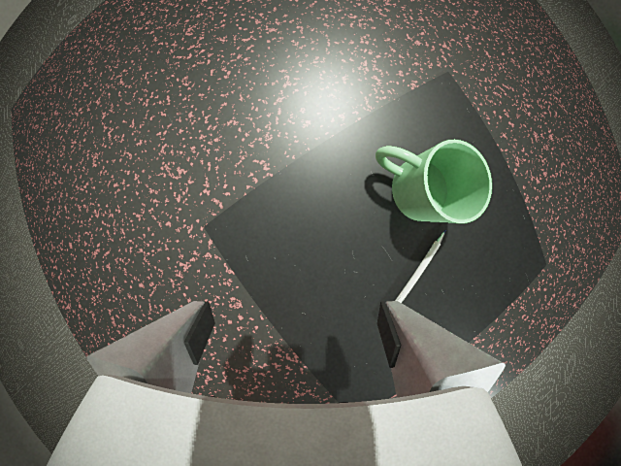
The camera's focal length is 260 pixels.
In this photo, does the mug near x=446, y=179 lie less than 20 centimetres from the point the shot was taken from? No
How far off is the spot at pixel x=255, y=16 from whoever took this picture? 27.4 centimetres
does the pen near x=420, y=269 exceed 20 centimetres in distance from the camera Yes
Give the depth of the spot at pixel x=497, y=253 relative to the camera. 29.5 centimetres
From this vantage point, how far off is the spot at pixel x=122, y=288? 29.7 centimetres
